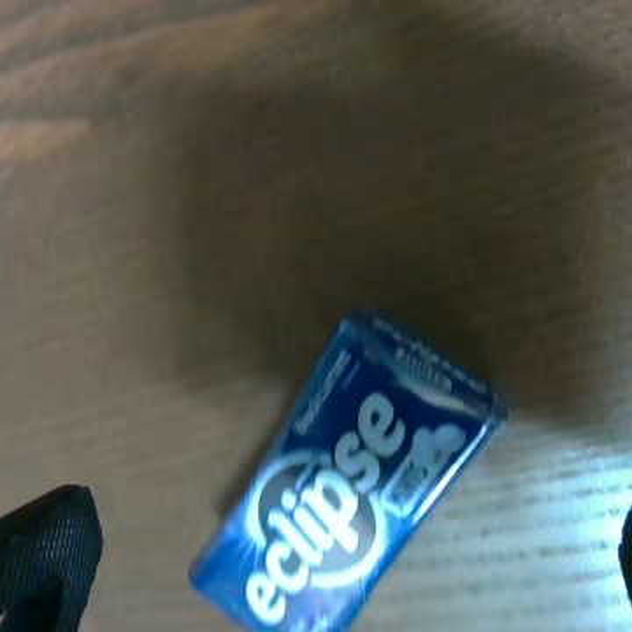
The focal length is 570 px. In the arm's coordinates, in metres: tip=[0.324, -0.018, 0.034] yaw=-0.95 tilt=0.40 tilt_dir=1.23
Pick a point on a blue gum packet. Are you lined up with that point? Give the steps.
Blue gum packet: at (395, 418)
Spot straight below the gripper: (373, 472)
Gap right in the picture ≈ 0.005 m
Gap up in the picture ≈ 0.012 m
Picture right, in the arm's axes = (cos(yaw), sin(yaw)) = (cos(-0.95), sin(-0.95)) = (0.582, -0.813)
Picture up, in the arm's axes = (-sin(yaw), cos(yaw)) = (0.813, 0.582)
Move = gap right × picture right + gap up × picture up = 0.005 × (0.582, -0.813) + 0.012 × (0.813, 0.582) = (0.013, 0.003) m
New position = tip + move = (0.324, -0.018) + (0.013, 0.003) = (0.337, -0.015) m
Length of the move = √(0.013² + 0.003²) = 0.013 m
Lined up (within 0.02 m)? 0.013 < 0.02, so yes
